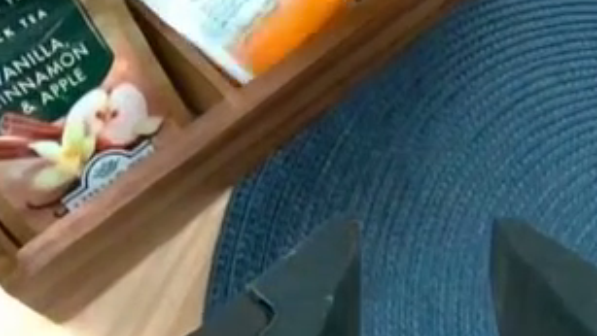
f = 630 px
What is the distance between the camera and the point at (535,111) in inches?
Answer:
10.5
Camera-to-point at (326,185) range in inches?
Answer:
9.7
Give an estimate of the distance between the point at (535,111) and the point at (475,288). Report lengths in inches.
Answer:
3.4
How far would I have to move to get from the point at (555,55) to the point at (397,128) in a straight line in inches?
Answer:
3.5
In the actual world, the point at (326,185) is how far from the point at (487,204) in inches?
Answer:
2.6
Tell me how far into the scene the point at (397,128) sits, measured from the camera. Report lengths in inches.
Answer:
10.2
